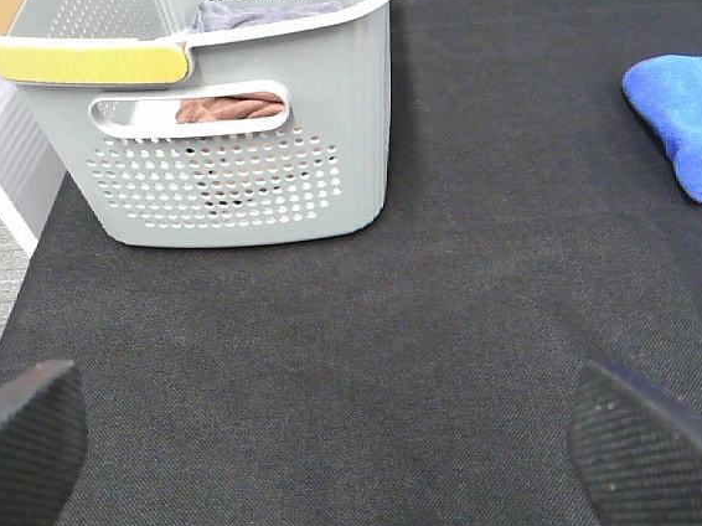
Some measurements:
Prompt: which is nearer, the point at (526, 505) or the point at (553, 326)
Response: the point at (526, 505)

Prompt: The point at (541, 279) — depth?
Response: 0.432 meters

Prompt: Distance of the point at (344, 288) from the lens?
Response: 0.440 meters

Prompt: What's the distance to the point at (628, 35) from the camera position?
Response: 0.609 meters

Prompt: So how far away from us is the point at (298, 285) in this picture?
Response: 0.445 meters

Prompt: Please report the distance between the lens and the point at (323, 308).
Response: 0.430 meters

